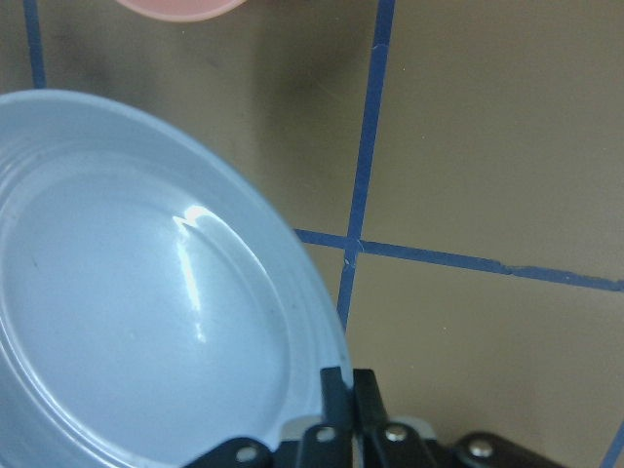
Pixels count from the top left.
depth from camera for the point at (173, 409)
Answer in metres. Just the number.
0.199
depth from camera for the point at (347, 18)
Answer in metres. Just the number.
0.279
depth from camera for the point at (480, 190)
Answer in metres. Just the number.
0.306
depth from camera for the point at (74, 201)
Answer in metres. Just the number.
0.176
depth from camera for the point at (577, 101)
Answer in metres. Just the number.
0.278
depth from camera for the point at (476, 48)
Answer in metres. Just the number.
0.275
